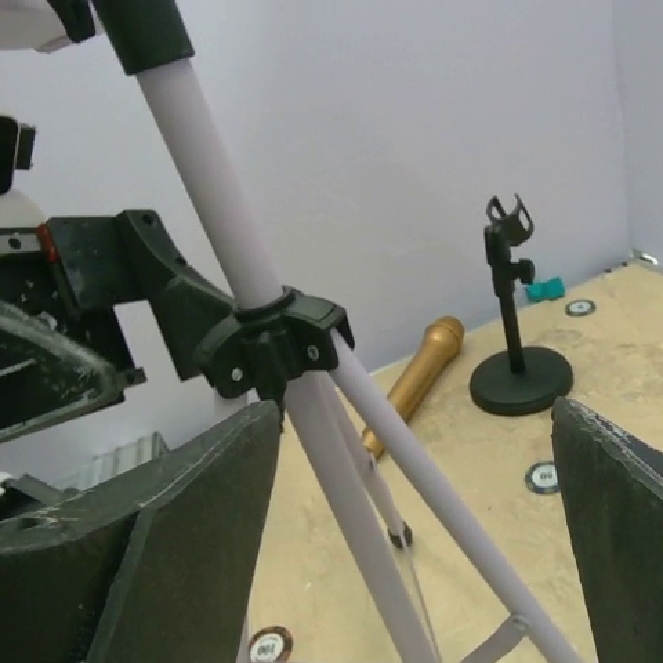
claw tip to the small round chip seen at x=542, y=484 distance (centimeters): 41.2
